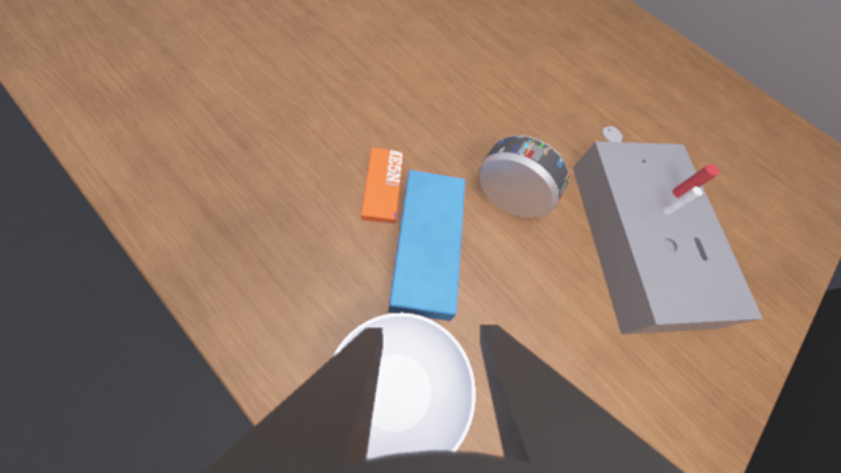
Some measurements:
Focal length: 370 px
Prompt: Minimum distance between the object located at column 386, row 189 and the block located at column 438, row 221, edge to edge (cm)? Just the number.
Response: 0.5

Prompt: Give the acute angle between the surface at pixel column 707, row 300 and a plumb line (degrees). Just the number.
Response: 90

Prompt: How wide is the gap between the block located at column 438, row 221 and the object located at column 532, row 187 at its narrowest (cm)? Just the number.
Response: 1.5

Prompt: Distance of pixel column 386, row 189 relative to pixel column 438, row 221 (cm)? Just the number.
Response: 6.8

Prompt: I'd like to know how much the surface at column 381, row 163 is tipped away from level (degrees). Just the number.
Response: 0

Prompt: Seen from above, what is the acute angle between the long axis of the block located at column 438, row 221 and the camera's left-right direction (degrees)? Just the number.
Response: 84

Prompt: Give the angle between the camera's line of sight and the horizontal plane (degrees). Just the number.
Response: 64

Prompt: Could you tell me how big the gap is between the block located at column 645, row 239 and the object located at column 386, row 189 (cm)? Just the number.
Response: 20.6

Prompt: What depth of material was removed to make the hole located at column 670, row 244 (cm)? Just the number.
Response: 0.4

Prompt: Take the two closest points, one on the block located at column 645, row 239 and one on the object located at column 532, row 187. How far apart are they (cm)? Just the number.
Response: 4.9

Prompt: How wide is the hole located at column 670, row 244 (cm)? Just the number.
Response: 1.4

